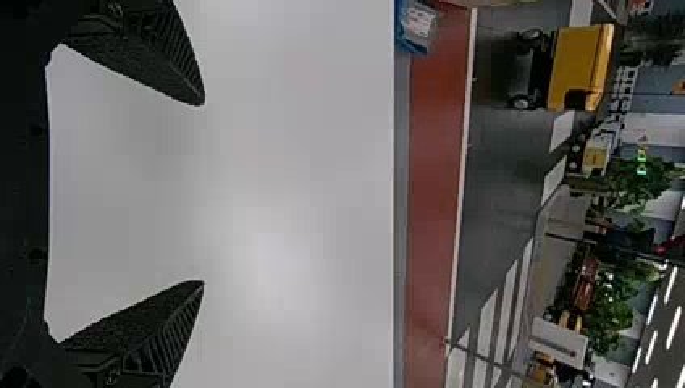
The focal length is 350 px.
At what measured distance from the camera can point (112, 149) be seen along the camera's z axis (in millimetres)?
227

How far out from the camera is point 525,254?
5.667m

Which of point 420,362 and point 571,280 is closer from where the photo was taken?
point 420,362

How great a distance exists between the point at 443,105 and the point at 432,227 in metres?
0.912

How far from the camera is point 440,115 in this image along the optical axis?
248.8 cm

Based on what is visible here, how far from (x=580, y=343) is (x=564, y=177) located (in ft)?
11.126

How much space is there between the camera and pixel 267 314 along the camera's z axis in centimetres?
35.9

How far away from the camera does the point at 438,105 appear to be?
2.433 metres

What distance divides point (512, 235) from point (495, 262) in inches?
26.78

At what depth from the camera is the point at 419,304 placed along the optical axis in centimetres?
278.6

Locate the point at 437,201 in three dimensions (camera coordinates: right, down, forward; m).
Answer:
(0.726, 0.067, 2.695)

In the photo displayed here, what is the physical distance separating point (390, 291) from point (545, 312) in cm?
938.5

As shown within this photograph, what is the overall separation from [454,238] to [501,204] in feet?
4.426

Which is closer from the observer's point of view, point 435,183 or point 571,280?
point 435,183

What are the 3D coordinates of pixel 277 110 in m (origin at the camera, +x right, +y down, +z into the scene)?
(-0.060, -0.075, 0.321)

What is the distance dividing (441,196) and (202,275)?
2613mm

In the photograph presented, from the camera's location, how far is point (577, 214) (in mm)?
8395

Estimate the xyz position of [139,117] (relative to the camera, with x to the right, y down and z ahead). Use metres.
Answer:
(-0.138, -0.051, 0.236)

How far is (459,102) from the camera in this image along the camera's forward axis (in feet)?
8.885

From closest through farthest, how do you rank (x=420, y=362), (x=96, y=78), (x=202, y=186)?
1. (x=96, y=78)
2. (x=202, y=186)
3. (x=420, y=362)

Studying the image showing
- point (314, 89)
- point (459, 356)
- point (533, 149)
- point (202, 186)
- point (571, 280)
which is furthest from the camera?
point (571, 280)

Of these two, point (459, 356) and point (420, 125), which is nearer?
point (420, 125)

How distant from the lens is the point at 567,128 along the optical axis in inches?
268.02
